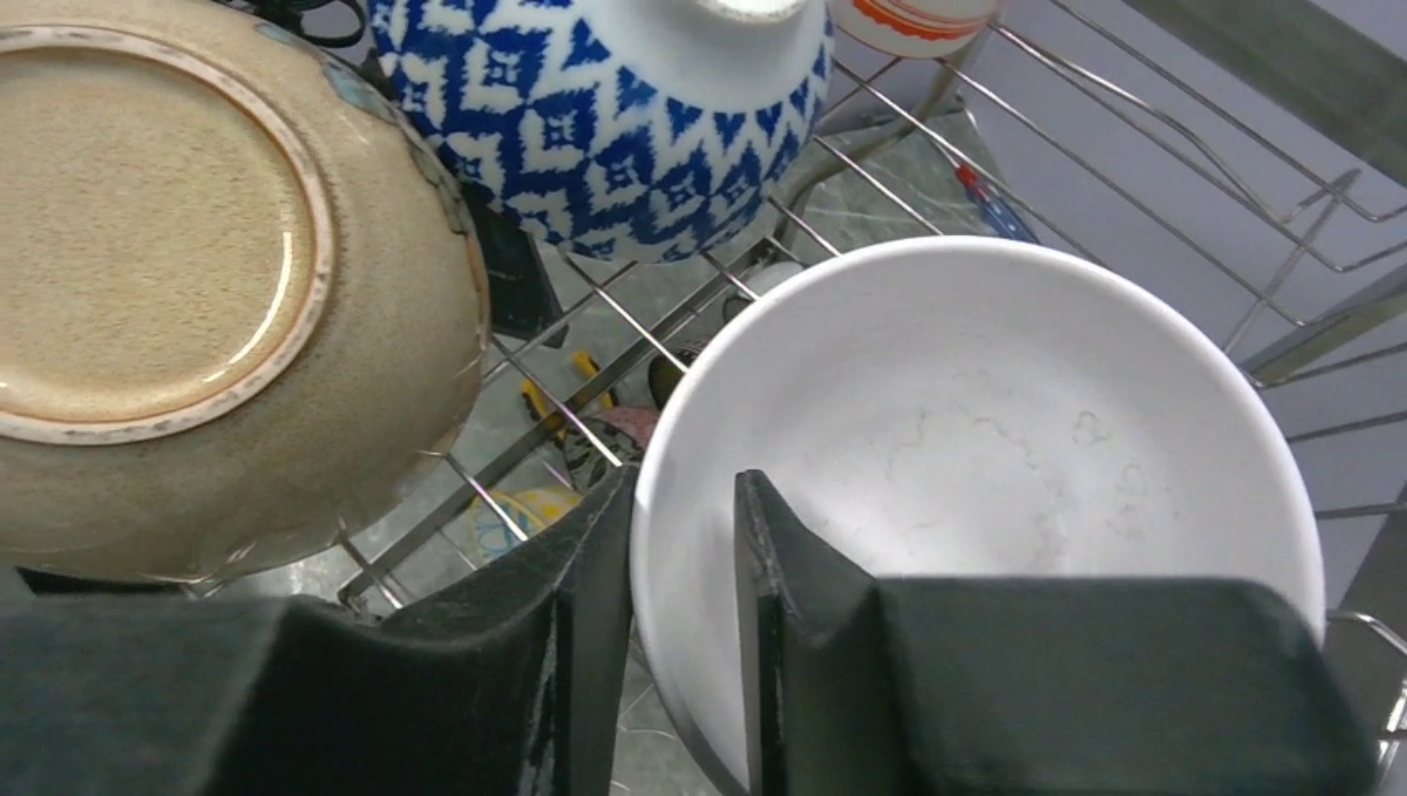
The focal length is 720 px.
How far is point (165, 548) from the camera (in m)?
0.12
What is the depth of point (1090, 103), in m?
0.57
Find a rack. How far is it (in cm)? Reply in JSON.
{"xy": [1296, 360], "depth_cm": 31.1}
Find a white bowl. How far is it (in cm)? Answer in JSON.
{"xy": [999, 423], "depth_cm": 16.1}
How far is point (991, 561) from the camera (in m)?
0.16
